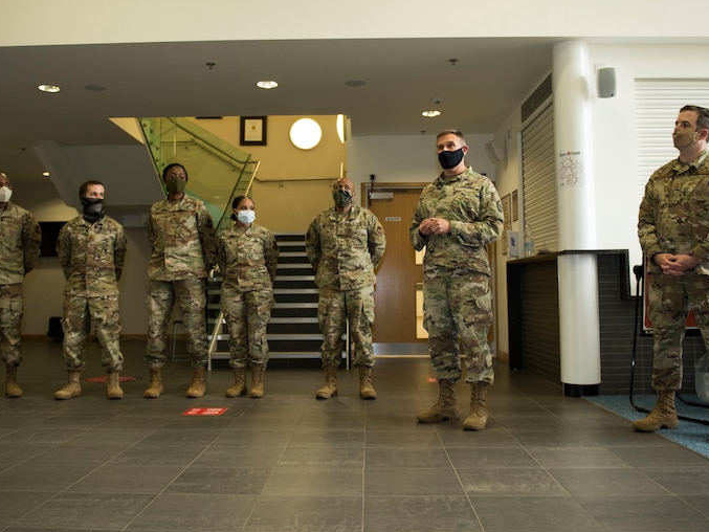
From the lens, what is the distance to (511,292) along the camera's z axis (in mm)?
6693

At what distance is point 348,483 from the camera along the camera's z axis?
2.55 m

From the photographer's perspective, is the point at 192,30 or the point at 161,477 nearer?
the point at 161,477

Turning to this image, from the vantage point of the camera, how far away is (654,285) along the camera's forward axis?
3.63 meters

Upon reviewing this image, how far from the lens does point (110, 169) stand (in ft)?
29.9

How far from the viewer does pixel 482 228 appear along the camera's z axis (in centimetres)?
353

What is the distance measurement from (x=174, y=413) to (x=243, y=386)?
0.81 meters

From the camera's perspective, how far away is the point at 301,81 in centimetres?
601

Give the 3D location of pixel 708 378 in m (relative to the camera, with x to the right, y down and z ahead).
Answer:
(2.69, 0.86, 4.38)

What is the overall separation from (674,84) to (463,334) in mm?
3377

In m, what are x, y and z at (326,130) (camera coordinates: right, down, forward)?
(-0.55, -2.63, 11.05)

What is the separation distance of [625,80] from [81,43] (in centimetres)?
481

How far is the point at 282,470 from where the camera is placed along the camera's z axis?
274cm

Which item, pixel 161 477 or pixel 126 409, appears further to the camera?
pixel 126 409

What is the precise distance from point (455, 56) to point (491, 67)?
511 millimetres

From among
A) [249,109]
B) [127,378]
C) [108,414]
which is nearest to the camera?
[108,414]

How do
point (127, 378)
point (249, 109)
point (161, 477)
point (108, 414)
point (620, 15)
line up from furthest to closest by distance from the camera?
point (249, 109) > point (127, 378) > point (620, 15) > point (108, 414) > point (161, 477)

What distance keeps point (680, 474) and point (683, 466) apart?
0.16 meters

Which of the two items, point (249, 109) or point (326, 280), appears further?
point (249, 109)

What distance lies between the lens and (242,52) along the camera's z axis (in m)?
5.23

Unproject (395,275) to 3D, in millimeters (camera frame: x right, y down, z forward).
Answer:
(594, 146, 8336)

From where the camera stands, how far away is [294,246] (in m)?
8.82

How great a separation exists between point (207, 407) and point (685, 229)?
3.45 metres
